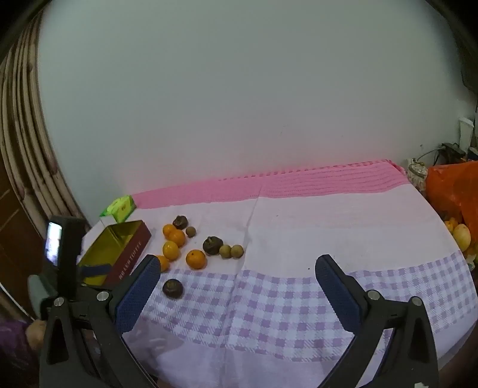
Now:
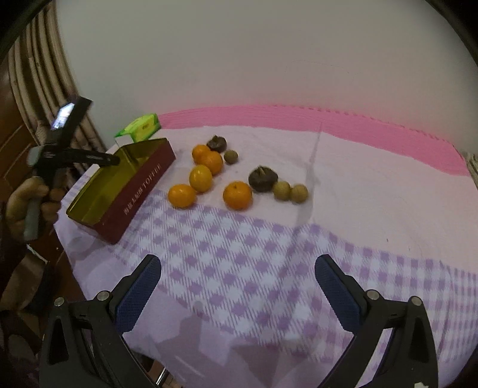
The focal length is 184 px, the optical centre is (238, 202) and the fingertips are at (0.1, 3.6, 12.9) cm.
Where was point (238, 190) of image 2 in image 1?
[194, 255]
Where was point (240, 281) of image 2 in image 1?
[202, 312]
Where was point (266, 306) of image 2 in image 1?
[219, 324]
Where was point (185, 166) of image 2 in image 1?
[158, 242]
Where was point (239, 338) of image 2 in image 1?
[204, 345]
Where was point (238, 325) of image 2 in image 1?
[203, 338]
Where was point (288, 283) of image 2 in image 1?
[230, 308]
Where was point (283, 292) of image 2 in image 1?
[228, 314]
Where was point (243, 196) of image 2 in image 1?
[199, 259]
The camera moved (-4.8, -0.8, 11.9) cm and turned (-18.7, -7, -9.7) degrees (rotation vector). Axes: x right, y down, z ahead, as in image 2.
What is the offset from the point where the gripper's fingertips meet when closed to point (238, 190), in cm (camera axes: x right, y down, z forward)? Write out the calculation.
Match in image 1: (194, 255)
Lens distortion: too large to triangulate
Depth: about 23.9 cm
Right of the camera = (x - centre x) * depth / focal length = (238 - 238) * 23.9 / 184 = 0.0 cm
Down from the camera = (y - centre y) * depth / focal length = (190 - 202) * 23.9 / 184 = -1.6 cm
From the fingertips = (right, down, depth) - fingertips = (0.0, -1.6, 23.9) - (0.1, 3.6, 12.9) = (-0.1, -5.2, 11.0) cm
Between the fingers? no
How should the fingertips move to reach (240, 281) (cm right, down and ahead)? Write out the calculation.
Match in image 1: (202, 312)
Lens distortion: too large to triangulate
Depth: about 18.4 cm
Right of the camera: about 0.2 cm
Down from the camera: about 8.5 cm
From the fingertips = (right, down, depth) - fingertips = (0.2, 8.5, 18.4) - (0.1, 3.6, 12.9) = (0.1, 4.9, 5.5) cm
Between the fingers? no
